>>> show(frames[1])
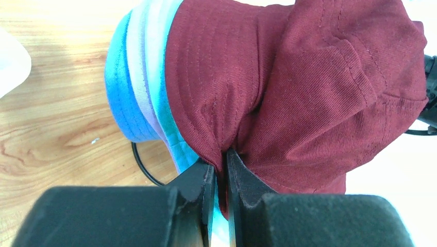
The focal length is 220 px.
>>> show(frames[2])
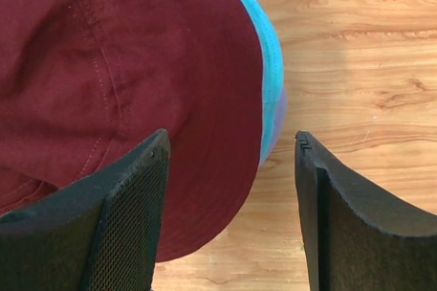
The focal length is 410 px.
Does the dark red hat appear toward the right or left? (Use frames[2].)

left

